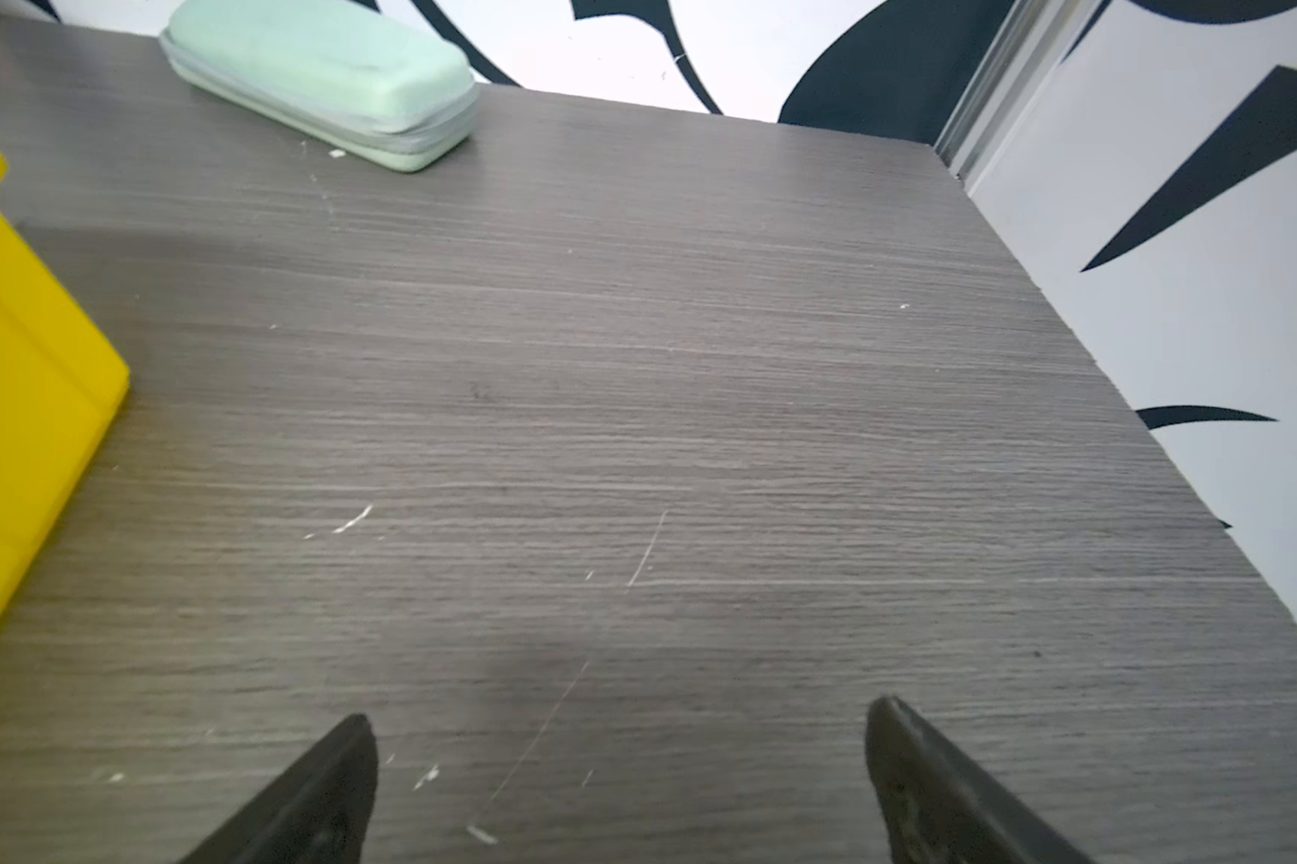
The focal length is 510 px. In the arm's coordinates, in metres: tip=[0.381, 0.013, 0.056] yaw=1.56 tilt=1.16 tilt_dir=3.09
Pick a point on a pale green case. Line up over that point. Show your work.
Pale green case: at (277, 45)
Going straight down, the gripper lands at: (609, 755)
Error right in the image ≈ -0.170 m
Error up in the image ≈ 0.268 m
Image right, in the arm's axes = (cos(yaw), sin(yaw)) = (cos(1.56), sin(1.56)) = (0.011, 1.000)
Image up, in the arm's axes = (-sin(yaw), cos(yaw)) = (-1.000, 0.011)
Move = error right · image right + error up · image up = -0.170 · (0.011, 1.000) + 0.268 · (-1.000, 0.011) = (-0.270, -0.167) m
New position = tip + move = (0.381, 0.013) + (-0.270, -0.167) = (0.111, -0.154) m
Distance to move = √((-0.270)² + (-0.167)²) = 0.317 m
Already lined up (within 0.02 m)? 0.317 ≥ 0.02, so no
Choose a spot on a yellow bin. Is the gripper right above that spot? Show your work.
Yellow bin: at (31, 378)
Going straight down, the gripper lands at: (609, 755)
Error right in the image ≈ -0.159 m
Error up in the image ≈ 0.075 m
Image right, in the arm's axes = (cos(yaw), sin(yaw)) = (cos(1.56), sin(1.56)) = (0.011, 1.000)
Image up, in the arm's axes = (-sin(yaw), cos(yaw)) = (-1.000, 0.011)
Move = error right · image right + error up · image up = -0.159 · (0.011, 1.000) + 0.075 · (-1.000, 0.011) = (-0.077, -0.158) m
New position = tip + move = (0.381, 0.013) + (-0.077, -0.158) = (0.304, -0.145) m
Distance to move = √((-0.077)² + (-0.158)²) = 0.176 m
Lined up (within 0.02 m)? 0.176 ≥ 0.02, so no
